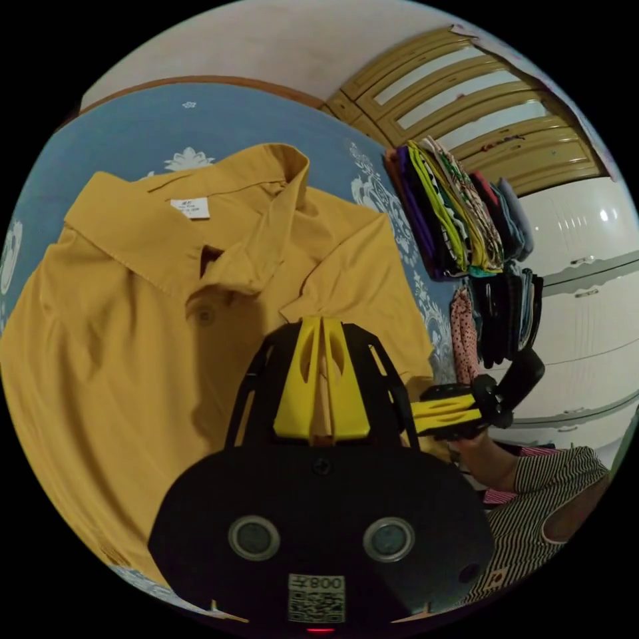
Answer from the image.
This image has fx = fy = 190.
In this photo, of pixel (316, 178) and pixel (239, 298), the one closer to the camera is pixel (239, 298).
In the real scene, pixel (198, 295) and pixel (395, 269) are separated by 0.33 metres, point to point.
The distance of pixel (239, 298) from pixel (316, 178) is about 0.28 metres.
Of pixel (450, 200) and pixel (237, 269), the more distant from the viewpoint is pixel (450, 200).
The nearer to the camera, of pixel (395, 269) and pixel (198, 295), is pixel (198, 295).
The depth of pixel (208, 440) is 0.14 metres.
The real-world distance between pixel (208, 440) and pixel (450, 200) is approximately 0.71 metres.
